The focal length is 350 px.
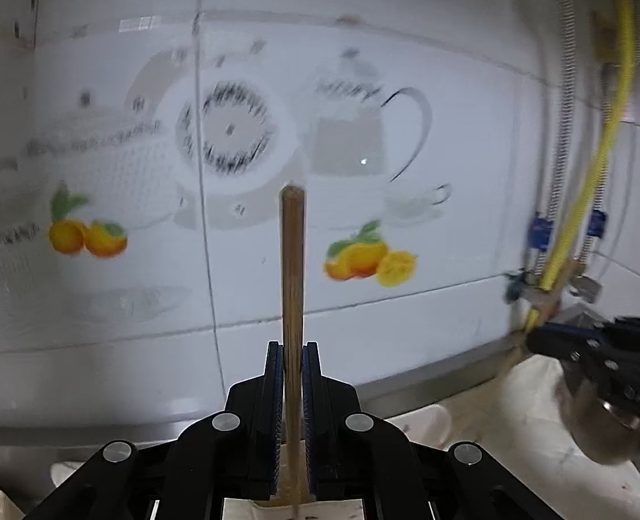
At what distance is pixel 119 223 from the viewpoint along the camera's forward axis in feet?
0.750

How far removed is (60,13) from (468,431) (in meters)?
0.638

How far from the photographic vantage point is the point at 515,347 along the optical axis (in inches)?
18.00

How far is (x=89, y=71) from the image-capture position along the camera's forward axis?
178 mm

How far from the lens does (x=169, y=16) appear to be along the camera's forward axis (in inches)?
7.27

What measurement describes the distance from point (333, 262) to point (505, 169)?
0.226m

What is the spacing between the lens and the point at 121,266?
0.240 metres

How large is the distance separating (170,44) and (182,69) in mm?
22

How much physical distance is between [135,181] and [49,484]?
368 millimetres

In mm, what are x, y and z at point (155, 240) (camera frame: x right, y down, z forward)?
(-124, -15, 244)

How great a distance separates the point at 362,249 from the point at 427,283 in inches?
3.83

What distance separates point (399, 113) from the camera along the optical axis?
277 mm

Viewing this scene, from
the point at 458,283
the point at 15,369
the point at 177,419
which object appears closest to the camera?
the point at 15,369

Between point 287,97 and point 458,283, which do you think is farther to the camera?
point 458,283

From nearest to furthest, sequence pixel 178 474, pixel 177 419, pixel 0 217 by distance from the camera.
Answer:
pixel 178 474 < pixel 0 217 < pixel 177 419

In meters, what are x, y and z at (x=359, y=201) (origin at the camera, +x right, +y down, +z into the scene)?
(0.034, -0.050, 0.296)

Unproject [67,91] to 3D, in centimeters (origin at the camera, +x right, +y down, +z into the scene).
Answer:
(-17.2, -11.9, 17.6)

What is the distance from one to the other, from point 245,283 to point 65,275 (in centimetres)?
15.1

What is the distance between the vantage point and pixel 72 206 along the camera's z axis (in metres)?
0.209

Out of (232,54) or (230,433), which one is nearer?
(230,433)

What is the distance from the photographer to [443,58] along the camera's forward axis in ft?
0.891

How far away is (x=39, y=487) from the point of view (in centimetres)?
24.9

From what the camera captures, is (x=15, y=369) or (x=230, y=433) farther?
(x=15, y=369)
